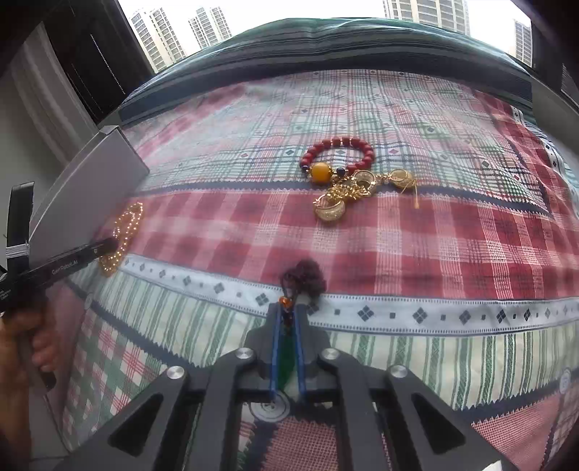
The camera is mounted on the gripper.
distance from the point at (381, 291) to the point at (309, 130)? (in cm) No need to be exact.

Around 20 centimeters

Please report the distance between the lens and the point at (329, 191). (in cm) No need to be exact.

Around 16 centimeters

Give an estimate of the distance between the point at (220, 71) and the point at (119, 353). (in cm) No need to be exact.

Around 56 centimeters

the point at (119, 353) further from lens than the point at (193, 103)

Nope

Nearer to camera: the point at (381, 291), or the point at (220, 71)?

The point at (381, 291)

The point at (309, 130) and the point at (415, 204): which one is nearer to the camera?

The point at (415, 204)

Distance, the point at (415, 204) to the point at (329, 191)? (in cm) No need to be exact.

Around 7 centimeters

